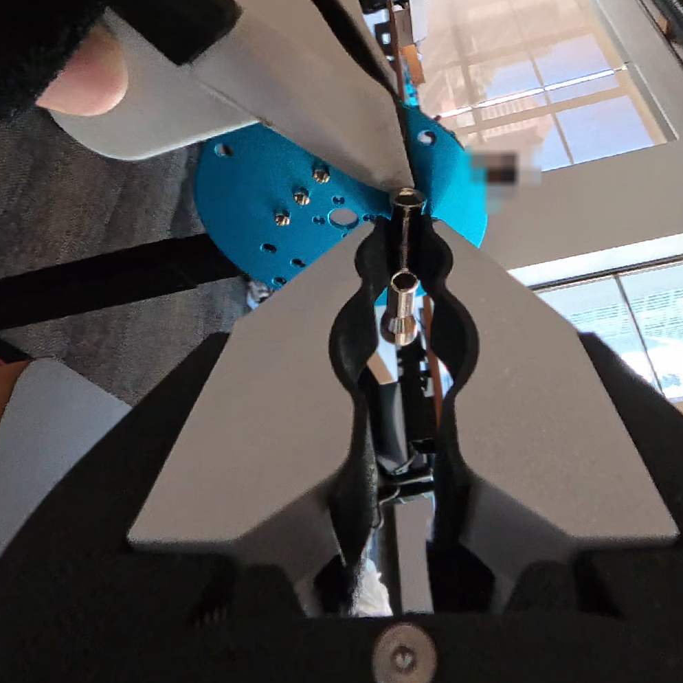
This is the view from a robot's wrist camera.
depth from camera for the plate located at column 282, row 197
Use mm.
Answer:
around 142 mm
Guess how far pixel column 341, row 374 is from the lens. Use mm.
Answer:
around 90 mm
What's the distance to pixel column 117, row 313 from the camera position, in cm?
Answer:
around 157.0 cm
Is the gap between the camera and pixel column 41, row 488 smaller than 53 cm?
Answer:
yes
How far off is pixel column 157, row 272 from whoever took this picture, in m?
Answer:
around 0.916 m
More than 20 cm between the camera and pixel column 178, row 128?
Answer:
no
